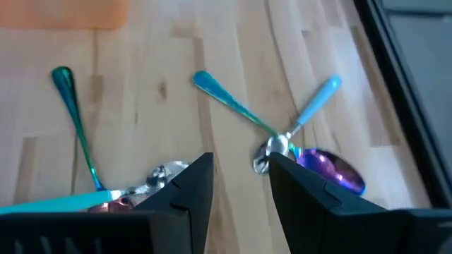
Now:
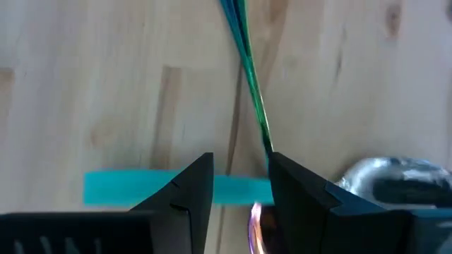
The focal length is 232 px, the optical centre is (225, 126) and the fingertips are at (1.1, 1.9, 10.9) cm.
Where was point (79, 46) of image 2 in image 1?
out of view
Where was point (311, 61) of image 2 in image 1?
[120, 120]
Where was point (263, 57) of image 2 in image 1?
[91, 122]
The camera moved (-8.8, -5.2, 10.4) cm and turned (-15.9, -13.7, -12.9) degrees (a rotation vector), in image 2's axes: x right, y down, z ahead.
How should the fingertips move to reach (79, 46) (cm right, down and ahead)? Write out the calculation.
Same point in image 1: out of view, so can't triangulate
Depth ~ 13.6 cm
Right of the camera ~ -8.7 cm
Down from the camera ~ -4.8 cm
From the fingertips = (right, down, depth) - fingertips = (-8.7, -4.8, 13.6) - (1.1, 1.9, 10.9) = (-9.8, -6.7, 2.7) cm
Would the fingertips close on that exact spot? no
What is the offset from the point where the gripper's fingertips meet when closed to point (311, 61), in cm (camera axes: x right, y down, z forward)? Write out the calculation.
Same point in image 1: (120, 120)
Lens distortion: small
Without the rotation = (120, 120) rotated by (15.9, 13.7, 12.9) degrees = (188, 39)
Shift in x = 188 - 311 = -123 px
Pixels from centre = 188 - 225 = -37 px
Depth = (focal length * move right - pixels from centre * move ahead) / shift = (232 * (-8.8) - (-37) * 10.4) / (-123) = (-2041.6 - (-384.8)) / (-123) = -1656.8 / (-123) = 13.5 cm
Right of the camera = (x - centre x) * depth / focal length = (311 - 225) * 13.5 / 232 = 5.0 cm
Down from the camera = (y - centre y) * depth / focal length = (61 - 126) * 13.5 / 232 = -3.8 cm
From the fingertips = (right, down, depth) - fingertips = (5.0, -3.8, 13.5) - (1.1, 1.9, 10.9) = (3.9, -5.7, 2.6) cm
Would the fingertips close on that exact spot? no
